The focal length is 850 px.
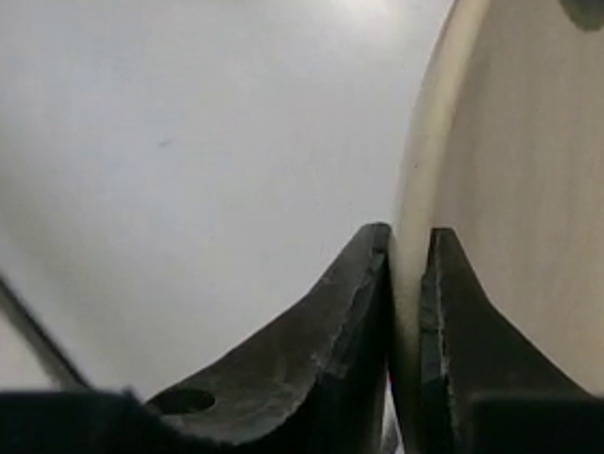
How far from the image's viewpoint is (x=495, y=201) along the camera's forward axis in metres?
0.18

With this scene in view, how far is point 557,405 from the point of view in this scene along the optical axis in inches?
1.31

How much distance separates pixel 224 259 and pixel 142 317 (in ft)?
0.17

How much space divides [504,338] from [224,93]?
1.203ft

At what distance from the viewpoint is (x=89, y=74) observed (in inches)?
17.82

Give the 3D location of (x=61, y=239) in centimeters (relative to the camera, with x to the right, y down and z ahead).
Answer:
(-12.3, 0.5, 46.6)

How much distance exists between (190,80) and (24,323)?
15.3 cm

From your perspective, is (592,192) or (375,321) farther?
(592,192)

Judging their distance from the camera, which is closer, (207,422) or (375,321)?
(207,422)

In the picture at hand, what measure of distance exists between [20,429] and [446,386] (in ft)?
0.17

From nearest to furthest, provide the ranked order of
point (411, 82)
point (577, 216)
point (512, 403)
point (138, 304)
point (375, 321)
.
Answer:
point (512, 403)
point (375, 321)
point (577, 216)
point (411, 82)
point (138, 304)

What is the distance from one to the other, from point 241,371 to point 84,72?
39.3 cm

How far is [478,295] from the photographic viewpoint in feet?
0.35

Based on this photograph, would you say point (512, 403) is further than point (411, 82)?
No

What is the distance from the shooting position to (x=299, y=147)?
0.44 meters

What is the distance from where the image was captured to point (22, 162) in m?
0.46

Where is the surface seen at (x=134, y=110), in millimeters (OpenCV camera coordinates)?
(-85, -61, 452)

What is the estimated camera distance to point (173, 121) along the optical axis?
1.475ft

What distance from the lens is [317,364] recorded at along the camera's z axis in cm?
8.7

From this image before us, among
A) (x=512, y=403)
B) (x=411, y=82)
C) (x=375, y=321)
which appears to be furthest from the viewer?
(x=411, y=82)

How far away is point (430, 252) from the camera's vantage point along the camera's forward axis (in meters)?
0.12

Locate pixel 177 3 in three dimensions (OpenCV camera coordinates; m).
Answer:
(-0.064, -0.116, 0.441)

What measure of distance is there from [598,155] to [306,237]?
25.2cm
